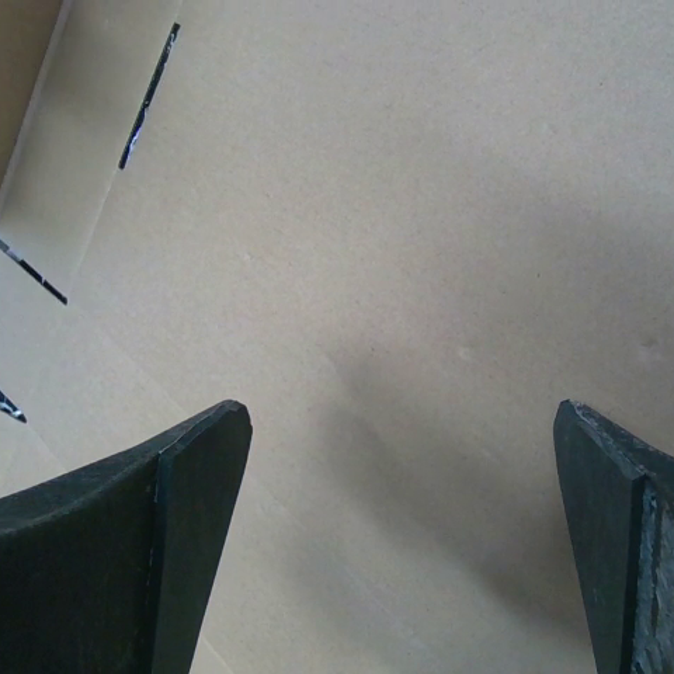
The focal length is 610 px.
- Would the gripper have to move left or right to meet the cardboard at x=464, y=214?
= right
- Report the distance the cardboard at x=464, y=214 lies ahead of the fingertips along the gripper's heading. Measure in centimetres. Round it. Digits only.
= 5
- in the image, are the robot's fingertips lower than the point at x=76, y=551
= no
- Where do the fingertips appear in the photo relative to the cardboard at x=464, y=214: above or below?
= below
